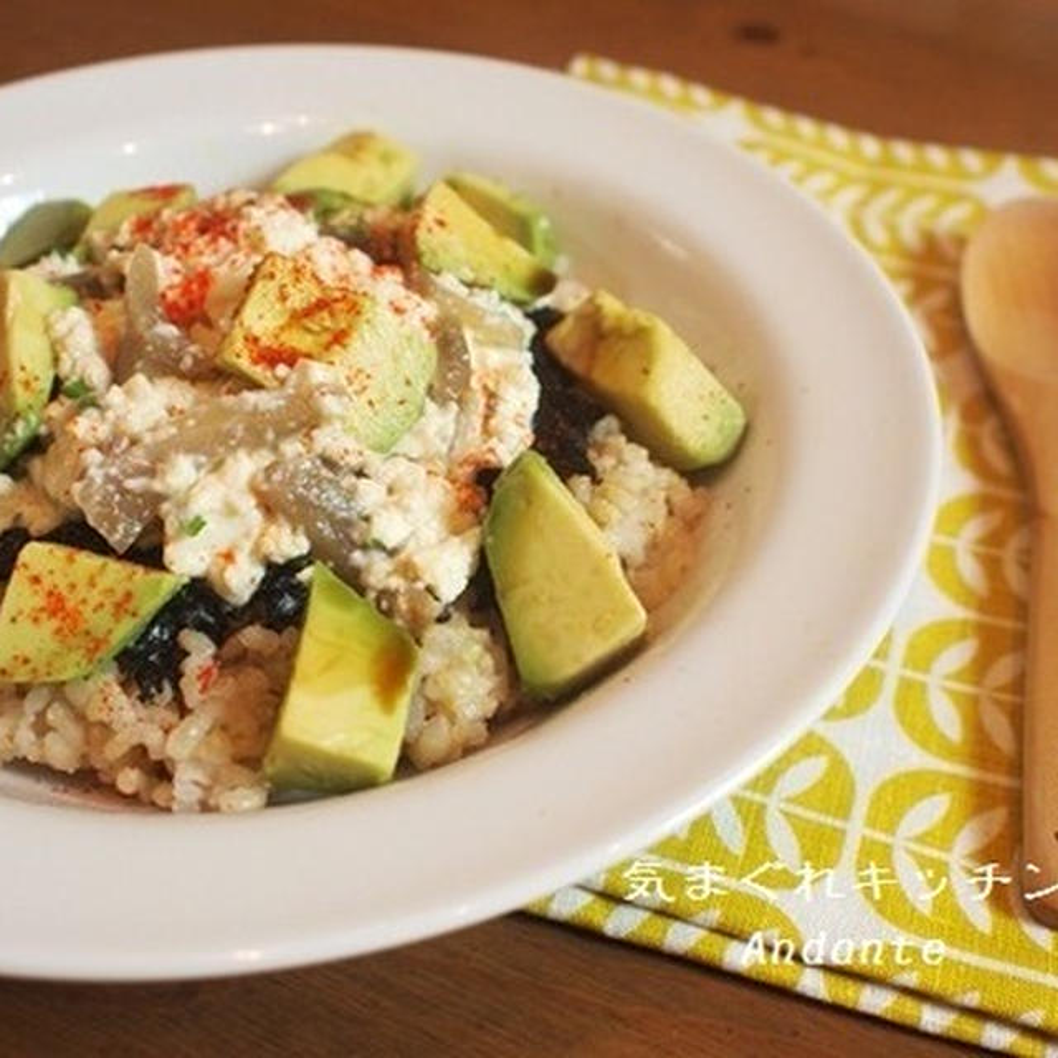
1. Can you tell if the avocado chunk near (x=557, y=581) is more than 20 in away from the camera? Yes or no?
No.
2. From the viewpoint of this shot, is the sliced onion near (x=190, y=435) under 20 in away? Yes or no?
Yes.
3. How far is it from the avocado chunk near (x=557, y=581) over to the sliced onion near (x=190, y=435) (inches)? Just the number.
2.5
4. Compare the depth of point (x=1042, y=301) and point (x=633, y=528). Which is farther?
point (x=1042, y=301)
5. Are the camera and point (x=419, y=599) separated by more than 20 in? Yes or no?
No.
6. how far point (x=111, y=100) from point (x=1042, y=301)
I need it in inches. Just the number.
7.5
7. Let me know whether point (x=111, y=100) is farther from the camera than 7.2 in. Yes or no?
Yes.
